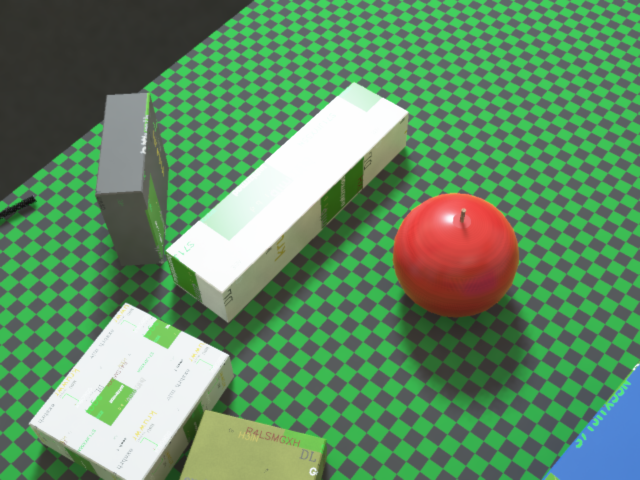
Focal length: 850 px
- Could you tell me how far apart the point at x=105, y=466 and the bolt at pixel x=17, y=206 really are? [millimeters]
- About 215 mm
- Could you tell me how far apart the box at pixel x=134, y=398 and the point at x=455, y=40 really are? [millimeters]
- About 386 mm
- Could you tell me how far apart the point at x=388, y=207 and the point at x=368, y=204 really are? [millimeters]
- About 14 mm
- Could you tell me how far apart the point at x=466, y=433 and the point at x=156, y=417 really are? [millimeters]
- About 176 mm
